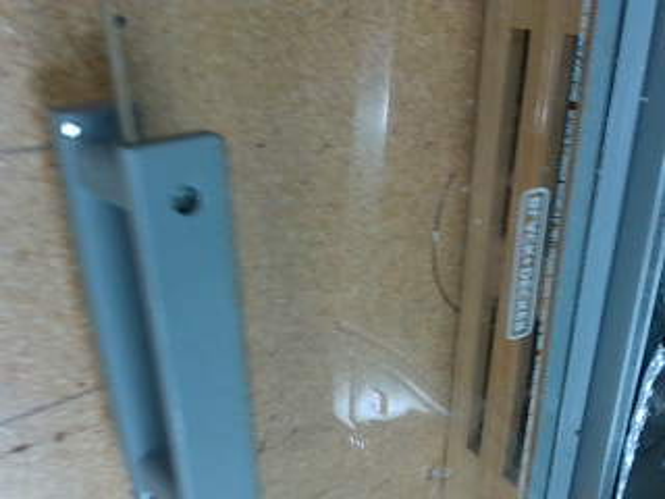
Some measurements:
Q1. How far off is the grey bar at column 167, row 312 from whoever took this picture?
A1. About 15 centimetres

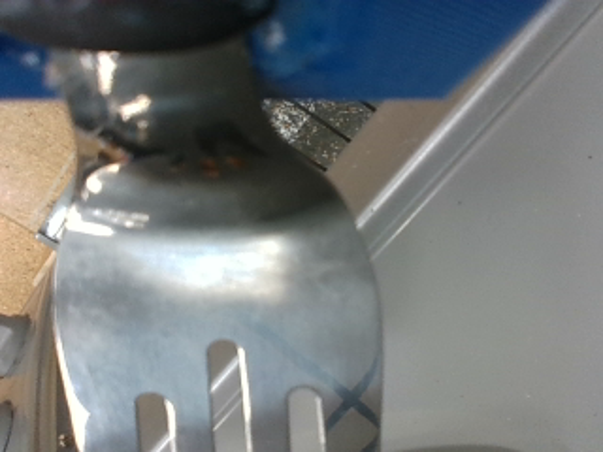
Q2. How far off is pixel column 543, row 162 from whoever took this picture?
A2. About 15 centimetres

